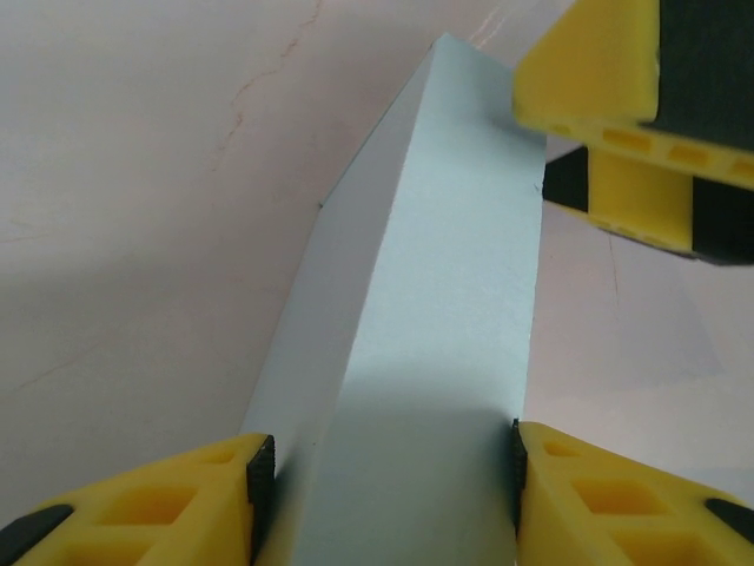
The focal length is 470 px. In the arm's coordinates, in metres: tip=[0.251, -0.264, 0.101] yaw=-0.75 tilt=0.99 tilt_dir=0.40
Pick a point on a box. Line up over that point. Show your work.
Box: at (436, 330)
Going straight down, the gripper lands at: (385, 454)
Gap right in the image ≈ 0.004 m
Gap up in the image ≈ 0.023 m
Image right, in the arm's axes = (cos(yaw), sin(yaw)) = (cos(-0.75), sin(-0.75)) = (0.732, -0.682)
Image up, in the arm's axes = (-sin(yaw), cos(yaw)) = (0.682, 0.732)
Move = gap right · image right + gap up · image up = 0.004 · (0.732, -0.682) + 0.023 · (0.682, 0.732) = (0.019, 0.014) m
New position = tip + move = (0.251, -0.264) + (0.019, 0.014) = (0.270, -0.250) m
Distance to move = √(0.019² + 0.014²) = 0.024 m
Lined up before moving (within 0.02 m)? 0.024 ≥ 0.02, so no
